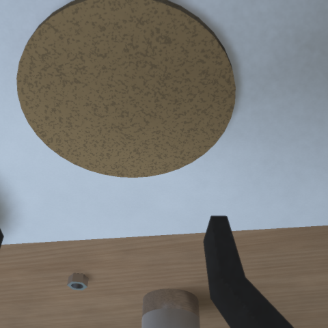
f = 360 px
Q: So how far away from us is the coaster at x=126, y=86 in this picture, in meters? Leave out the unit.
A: 0.138
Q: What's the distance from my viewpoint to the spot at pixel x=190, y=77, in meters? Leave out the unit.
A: 0.135
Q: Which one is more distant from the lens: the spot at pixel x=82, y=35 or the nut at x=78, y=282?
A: nut at x=78, y=282
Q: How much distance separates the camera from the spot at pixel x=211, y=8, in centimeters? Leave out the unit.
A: 12.1
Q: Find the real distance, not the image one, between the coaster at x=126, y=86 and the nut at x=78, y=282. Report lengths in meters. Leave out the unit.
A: 0.169
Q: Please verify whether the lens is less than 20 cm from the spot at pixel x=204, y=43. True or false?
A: True.
